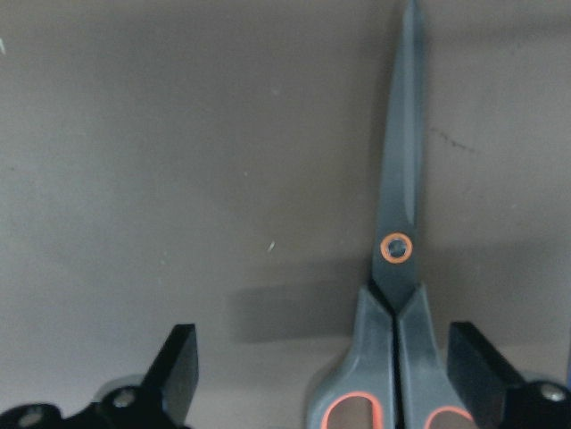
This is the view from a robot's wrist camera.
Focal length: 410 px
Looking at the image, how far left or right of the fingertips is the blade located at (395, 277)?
right: 26 mm
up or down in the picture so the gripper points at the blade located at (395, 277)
up
